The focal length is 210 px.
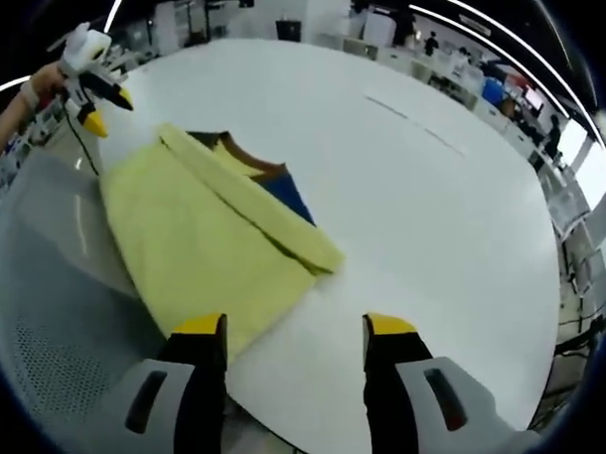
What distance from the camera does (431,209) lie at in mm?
250

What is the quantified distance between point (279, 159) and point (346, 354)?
0.790ft

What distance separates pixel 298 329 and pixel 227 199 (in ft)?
0.50

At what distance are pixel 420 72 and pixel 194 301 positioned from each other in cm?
294.7

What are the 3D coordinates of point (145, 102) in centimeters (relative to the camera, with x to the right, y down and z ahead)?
(-45.2, -36.1, 40.1)

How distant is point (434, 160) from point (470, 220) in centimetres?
13.2

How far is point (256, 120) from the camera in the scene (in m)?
0.33

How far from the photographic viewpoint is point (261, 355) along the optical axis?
5.73 inches

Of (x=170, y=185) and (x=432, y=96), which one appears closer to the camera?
(x=170, y=185)

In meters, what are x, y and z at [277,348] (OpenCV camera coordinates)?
(-0.020, 0.099, 0.150)

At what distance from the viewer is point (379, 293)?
183 mm

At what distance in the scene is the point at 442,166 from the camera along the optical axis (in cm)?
31.2

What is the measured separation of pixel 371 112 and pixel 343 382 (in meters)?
0.47

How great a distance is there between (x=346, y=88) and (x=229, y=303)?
554 millimetres

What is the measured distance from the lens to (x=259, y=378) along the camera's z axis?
0.14 meters

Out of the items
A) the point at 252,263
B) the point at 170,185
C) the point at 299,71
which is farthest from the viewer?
the point at 299,71

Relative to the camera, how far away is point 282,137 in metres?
0.30

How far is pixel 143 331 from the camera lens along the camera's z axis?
0.14m

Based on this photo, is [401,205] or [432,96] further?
[432,96]

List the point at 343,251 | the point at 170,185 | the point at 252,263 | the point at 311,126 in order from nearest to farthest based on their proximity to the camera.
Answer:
the point at 252,263 → the point at 343,251 → the point at 170,185 → the point at 311,126

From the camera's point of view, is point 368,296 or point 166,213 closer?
point 368,296

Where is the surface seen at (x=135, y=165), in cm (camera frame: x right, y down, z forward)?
(-26.0, -9.6, 24.2)

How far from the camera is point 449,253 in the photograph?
0.700ft
